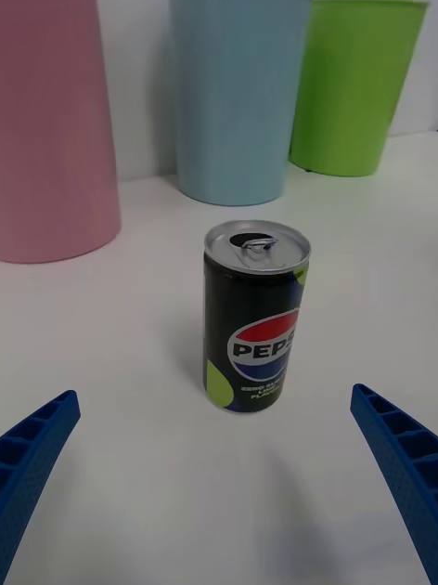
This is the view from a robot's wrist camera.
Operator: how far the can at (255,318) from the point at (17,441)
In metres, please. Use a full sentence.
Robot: In the real scene, the can at (255,318) and the point at (17,441) are separated by 0.106 m, point to point.
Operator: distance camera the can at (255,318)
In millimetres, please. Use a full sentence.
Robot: From the lens, the can at (255,318) is about 173 mm away.
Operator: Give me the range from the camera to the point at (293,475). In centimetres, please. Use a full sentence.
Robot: The distance between the lens and the point at (293,475) is 18.6 cm.
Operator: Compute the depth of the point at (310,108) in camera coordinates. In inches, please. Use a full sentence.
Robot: The distance from the camera to the point at (310,108) is 22.1 in.
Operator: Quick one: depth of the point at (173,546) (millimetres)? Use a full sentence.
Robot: From the lens, the point at (173,546) is about 159 mm away.
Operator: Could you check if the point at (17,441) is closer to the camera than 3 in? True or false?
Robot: False.
